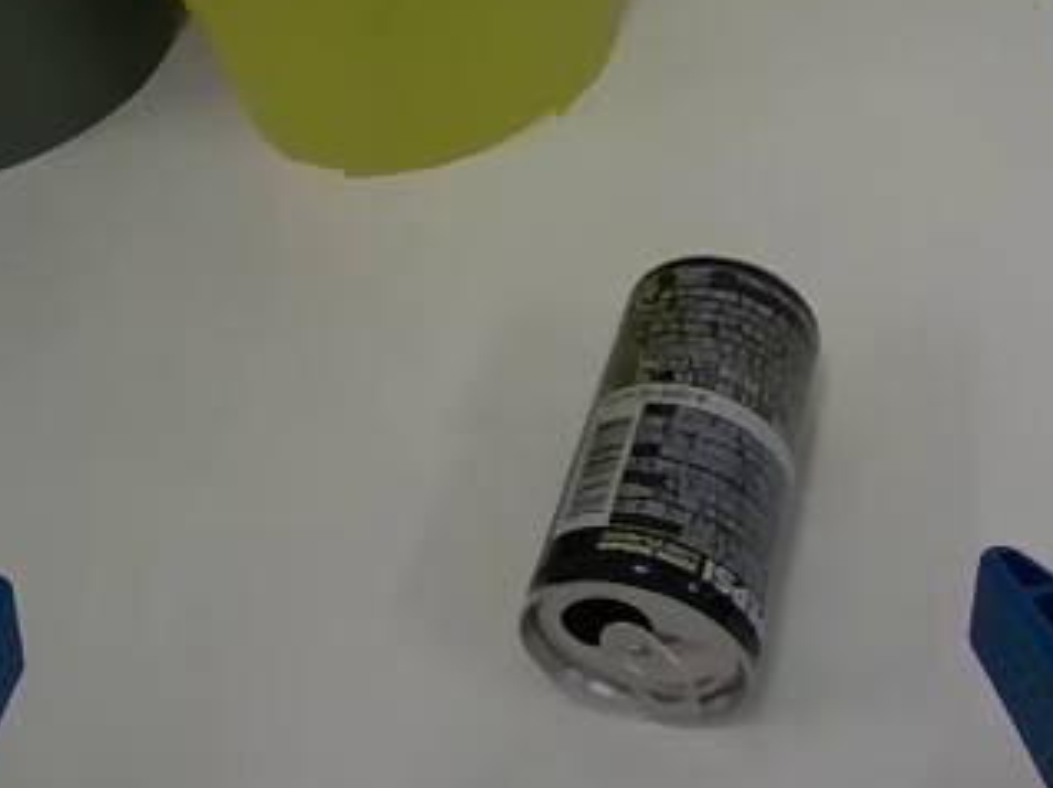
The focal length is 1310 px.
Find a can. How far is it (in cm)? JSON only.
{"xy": [677, 498], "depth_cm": 28.3}
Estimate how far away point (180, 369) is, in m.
0.431
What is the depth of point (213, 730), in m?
0.323
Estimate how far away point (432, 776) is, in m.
0.301
